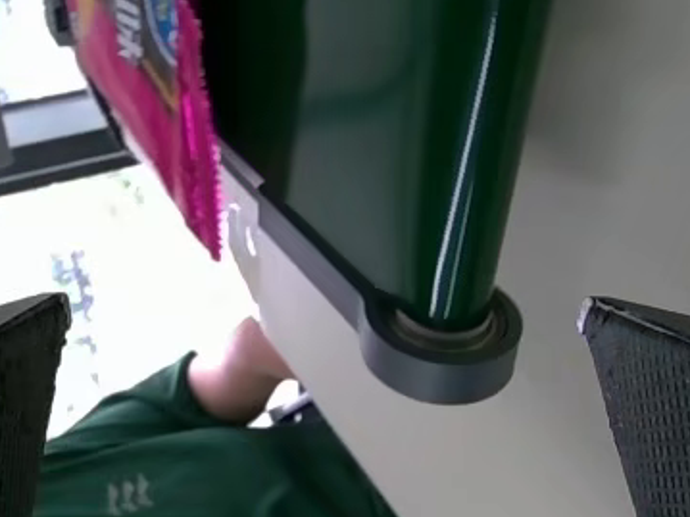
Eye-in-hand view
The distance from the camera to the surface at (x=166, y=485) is 729 millimetres.
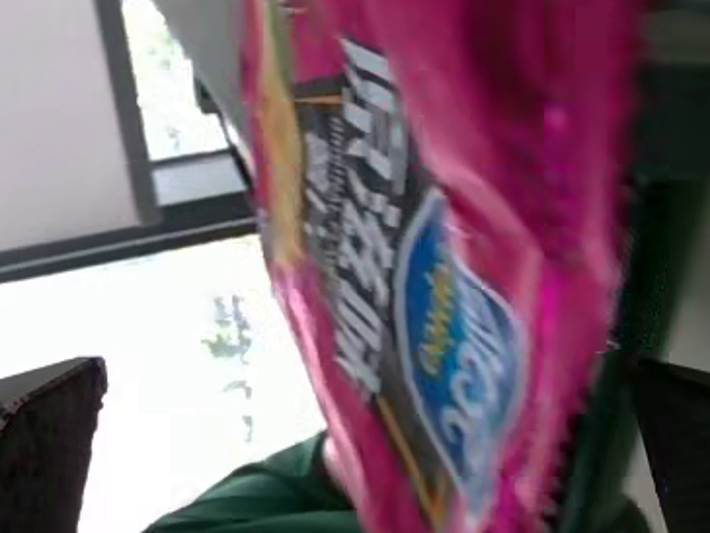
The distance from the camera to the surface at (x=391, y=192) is 113 millimetres.
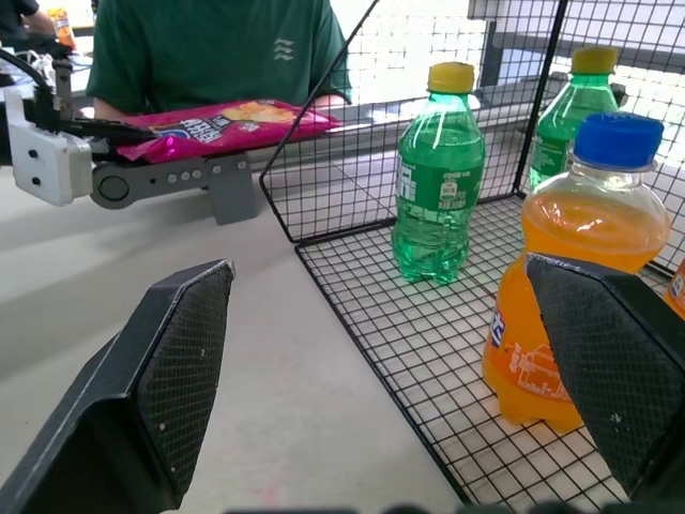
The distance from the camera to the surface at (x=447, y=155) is 301 millimetres.
